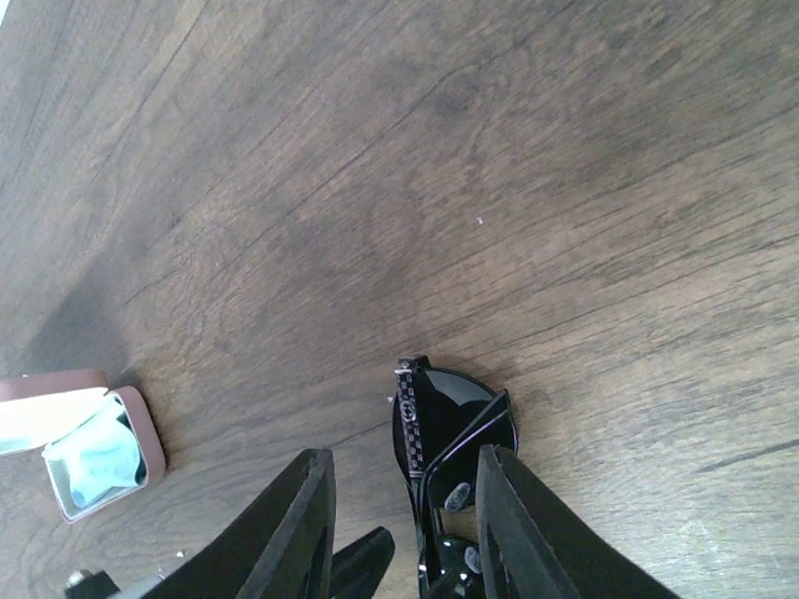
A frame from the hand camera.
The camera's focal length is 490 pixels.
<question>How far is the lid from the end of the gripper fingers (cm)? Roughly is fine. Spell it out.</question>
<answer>thirty-one centimetres</answer>
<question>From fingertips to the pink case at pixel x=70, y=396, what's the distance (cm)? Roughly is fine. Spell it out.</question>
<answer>thirty centimetres</answer>
